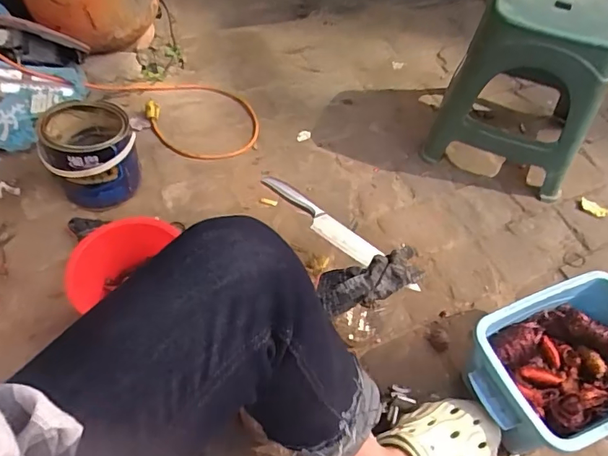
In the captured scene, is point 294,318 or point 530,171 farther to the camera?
point 530,171

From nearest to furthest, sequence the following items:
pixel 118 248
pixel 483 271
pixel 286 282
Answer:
pixel 286 282 < pixel 118 248 < pixel 483 271

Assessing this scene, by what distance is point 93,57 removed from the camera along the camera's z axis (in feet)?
3.917

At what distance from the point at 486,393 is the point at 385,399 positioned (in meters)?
0.146

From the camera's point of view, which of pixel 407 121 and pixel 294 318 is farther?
pixel 407 121

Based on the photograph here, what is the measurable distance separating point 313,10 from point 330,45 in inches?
5.46

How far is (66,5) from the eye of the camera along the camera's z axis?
108.9 centimetres

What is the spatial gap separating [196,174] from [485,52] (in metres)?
0.613

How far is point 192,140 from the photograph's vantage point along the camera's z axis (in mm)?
1089

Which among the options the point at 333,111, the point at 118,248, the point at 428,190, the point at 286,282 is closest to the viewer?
the point at 286,282

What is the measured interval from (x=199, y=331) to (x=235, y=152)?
0.763m

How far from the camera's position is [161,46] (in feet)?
4.248

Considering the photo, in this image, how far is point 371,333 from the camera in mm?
804

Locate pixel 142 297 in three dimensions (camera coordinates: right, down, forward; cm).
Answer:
(-11.9, 5.1, 35.7)

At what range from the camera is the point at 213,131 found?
1099 mm

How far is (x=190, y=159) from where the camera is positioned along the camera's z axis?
1.056 meters

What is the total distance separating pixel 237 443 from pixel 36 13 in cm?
106.2

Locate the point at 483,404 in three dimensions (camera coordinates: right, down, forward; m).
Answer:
(0.244, 0.241, 0.659)

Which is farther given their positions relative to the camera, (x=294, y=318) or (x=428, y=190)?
(x=428, y=190)

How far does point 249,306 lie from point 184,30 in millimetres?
1199

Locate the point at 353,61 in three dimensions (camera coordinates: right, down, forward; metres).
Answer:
(0.128, -0.433, 1.257)

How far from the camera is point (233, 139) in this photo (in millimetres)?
1079

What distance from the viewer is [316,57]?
127.5cm
